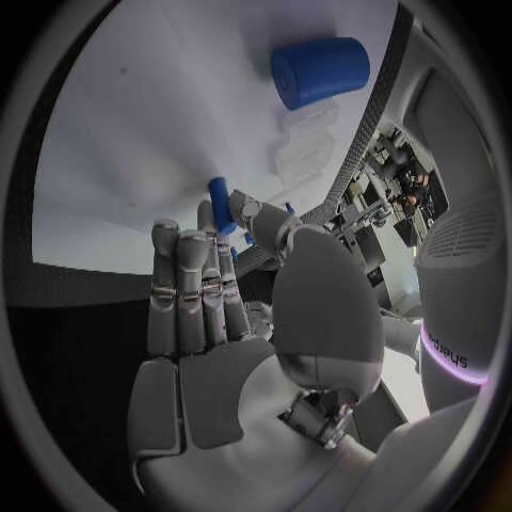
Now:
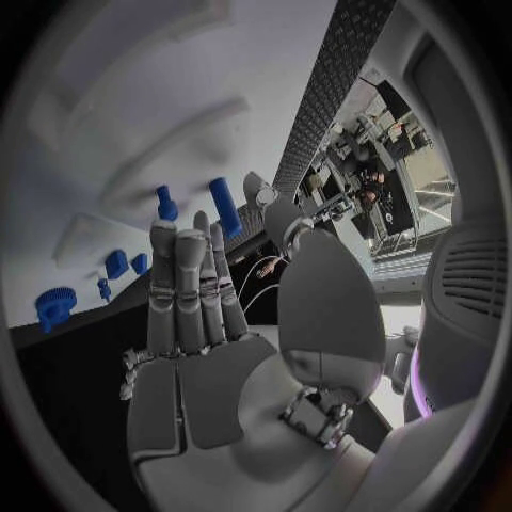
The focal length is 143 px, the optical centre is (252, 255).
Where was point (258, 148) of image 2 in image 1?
[328, 167]
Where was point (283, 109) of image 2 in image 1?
[343, 145]
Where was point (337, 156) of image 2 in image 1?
[376, 161]
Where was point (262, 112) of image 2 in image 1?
[334, 149]
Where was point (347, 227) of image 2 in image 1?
[390, 234]
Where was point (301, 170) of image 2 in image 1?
[348, 179]
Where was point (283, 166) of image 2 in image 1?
[337, 179]
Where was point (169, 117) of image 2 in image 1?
[300, 151]
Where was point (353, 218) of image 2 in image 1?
[396, 224]
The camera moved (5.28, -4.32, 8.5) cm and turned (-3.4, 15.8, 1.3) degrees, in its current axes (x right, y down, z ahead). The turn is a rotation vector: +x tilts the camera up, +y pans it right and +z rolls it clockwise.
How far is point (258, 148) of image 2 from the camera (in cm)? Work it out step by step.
Same point in image 1: (328, 167)
Lens distortion: too large to triangulate
Depth by eye ≈ 11.3 cm
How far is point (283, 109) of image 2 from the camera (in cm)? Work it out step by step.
Same point in image 1: (343, 145)
Lens distortion: too large to triangulate
Depth by eye ≈ 8.4 cm
